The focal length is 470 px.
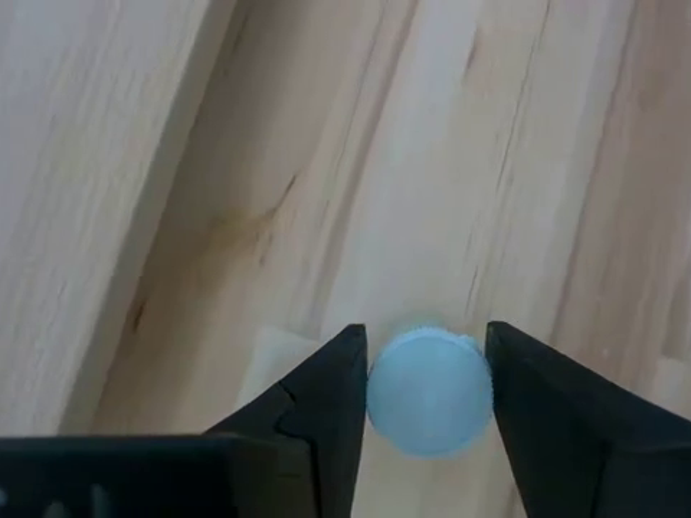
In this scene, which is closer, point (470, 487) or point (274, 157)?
point (470, 487)

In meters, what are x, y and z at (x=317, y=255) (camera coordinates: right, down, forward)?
(-0.009, -0.001, 0.162)

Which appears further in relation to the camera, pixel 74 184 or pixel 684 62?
pixel 684 62

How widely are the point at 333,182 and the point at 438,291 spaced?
0.053 m

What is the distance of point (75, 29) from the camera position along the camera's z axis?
5.34 inches

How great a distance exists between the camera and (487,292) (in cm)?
15.1

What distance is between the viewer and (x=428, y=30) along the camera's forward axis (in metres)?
0.167

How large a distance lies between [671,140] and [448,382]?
124 mm

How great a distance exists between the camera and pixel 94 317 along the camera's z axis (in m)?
0.123

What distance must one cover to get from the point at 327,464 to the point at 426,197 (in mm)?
110

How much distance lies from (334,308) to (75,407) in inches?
3.03

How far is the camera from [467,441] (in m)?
0.089

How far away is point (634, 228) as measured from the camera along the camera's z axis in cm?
14.6

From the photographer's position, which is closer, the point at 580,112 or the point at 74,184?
the point at 74,184

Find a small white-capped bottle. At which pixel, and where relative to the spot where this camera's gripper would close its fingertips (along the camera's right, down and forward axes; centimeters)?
(425, 396), offset (-0.3, 0.7, -1.8)

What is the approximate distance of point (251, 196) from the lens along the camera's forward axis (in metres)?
0.169

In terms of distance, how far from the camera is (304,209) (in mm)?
165

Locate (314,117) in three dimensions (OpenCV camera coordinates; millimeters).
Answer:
(-11, -51, 169)
